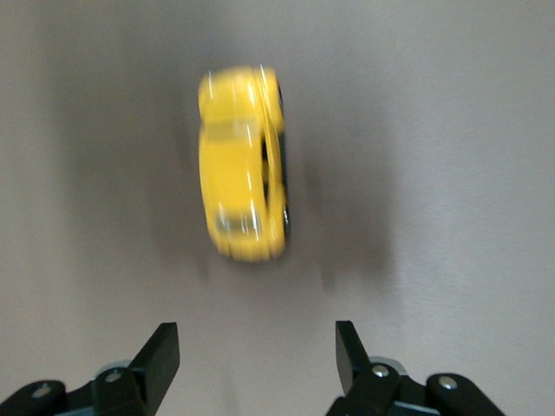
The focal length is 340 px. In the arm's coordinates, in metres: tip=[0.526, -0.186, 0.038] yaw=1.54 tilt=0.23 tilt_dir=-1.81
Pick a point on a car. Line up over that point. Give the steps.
Car: at (242, 163)
Spot straight below the gripper: (275, 303)
Gap right in the image ≈ -0.009 m
Gap up in the image ≈ 0.083 m
Image right, in the arm's axes = (cos(yaw), sin(yaw)) = (cos(1.54), sin(1.54)) = (0.031, 1.000)
Image up, in the arm's axes = (-sin(yaw), cos(yaw)) = (-1.000, 0.031)
Move = gap right * image right + gap up * image up = -0.009 * (0.031, 1.000) + 0.083 * (-1.000, 0.031) = (-0.083, -0.006) m
Goal = tip + move = (0.526, -0.186) + (-0.083, -0.006) = (0.443, -0.192) m
Length of the move = sqrt((-0.083)^2 + (-0.006)^2) = 0.083 m
Lined up before moving (within 0.02 m)? 0.083 >= 0.02, so no
